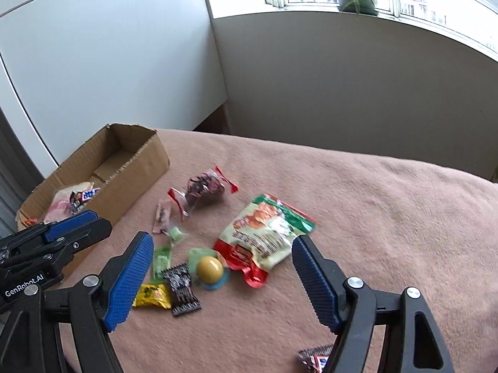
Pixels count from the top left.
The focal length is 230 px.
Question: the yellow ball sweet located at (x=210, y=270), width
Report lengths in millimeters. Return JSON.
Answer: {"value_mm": 27}

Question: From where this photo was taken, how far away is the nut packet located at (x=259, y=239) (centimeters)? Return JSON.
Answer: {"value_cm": 21.1}

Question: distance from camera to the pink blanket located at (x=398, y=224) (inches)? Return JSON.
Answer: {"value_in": 7.3}

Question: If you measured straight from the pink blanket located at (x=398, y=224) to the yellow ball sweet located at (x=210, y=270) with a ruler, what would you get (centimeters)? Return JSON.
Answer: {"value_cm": 20.8}

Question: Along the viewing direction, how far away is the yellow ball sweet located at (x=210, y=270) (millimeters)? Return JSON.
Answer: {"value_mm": 199}

